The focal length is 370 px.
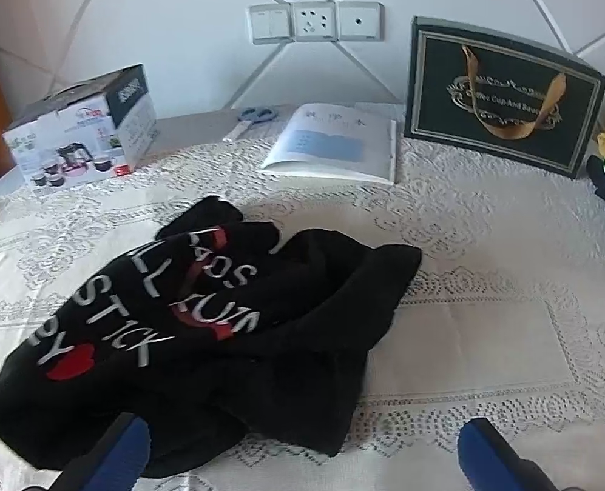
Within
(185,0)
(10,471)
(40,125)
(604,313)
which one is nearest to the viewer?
(10,471)

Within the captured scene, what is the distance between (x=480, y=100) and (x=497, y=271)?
0.260m

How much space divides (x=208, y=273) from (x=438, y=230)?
243 mm

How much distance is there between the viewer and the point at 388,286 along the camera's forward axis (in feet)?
0.902

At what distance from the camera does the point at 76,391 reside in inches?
7.01

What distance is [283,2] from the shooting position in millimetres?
631

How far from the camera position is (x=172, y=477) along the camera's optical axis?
0.698 feet

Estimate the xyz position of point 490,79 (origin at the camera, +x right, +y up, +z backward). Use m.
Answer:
(0.247, 0.235, -0.422)

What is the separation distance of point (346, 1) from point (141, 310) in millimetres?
688

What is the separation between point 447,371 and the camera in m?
0.261

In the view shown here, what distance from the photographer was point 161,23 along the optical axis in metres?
0.650

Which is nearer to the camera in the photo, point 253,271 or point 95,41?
point 253,271

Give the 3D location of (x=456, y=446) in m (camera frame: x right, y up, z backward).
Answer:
(0.110, -0.136, -0.217)

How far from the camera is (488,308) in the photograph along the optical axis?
0.990 feet

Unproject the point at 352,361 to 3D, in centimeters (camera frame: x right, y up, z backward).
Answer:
(3.4, -7.8, -24.2)

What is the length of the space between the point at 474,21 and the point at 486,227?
54.1cm

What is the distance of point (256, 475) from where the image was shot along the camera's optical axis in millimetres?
213

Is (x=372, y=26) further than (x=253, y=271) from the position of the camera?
Yes

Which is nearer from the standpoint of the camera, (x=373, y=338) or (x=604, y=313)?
(x=373, y=338)

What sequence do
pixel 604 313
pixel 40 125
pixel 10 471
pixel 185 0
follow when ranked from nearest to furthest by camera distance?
pixel 10 471, pixel 604 313, pixel 40 125, pixel 185 0

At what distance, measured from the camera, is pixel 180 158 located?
0.529 meters

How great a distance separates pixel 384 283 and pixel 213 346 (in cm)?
13.3

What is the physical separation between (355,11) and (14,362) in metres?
0.767
